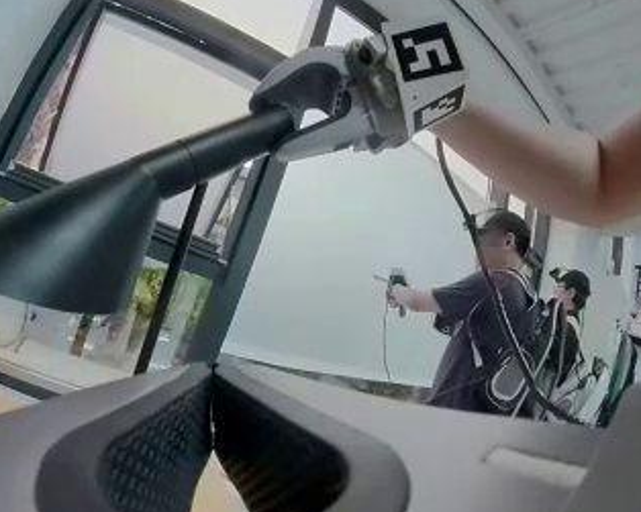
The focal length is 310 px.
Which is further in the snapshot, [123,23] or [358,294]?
[358,294]

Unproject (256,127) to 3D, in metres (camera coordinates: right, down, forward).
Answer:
(-0.053, -0.115, 0.256)

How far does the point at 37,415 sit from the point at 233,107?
4.289 feet

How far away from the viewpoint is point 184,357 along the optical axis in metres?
1.059

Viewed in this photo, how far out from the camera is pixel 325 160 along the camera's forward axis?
4.451ft

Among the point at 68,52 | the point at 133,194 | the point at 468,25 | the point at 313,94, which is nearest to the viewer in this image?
the point at 133,194

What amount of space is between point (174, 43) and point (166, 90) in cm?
20.1

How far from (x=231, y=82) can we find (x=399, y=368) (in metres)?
1.718

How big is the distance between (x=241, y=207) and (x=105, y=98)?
2.248ft

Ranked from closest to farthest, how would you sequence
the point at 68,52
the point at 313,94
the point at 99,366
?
the point at 313,94 → the point at 68,52 → the point at 99,366

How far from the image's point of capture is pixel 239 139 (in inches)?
9.69

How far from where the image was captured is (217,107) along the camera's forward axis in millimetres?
1107

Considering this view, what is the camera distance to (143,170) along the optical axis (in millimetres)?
191

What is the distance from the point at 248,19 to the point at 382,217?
1131mm

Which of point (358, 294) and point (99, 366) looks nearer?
point (99, 366)

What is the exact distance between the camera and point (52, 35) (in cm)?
57.3

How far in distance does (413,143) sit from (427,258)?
633 mm

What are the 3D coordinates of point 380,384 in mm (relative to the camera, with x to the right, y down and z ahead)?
(353, 704, 1752)

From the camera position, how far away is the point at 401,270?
1692mm

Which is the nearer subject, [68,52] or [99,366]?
[68,52]

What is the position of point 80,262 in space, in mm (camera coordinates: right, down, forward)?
(-141, 8, 148)

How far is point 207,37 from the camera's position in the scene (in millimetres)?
928

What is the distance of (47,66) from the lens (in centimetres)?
60.1
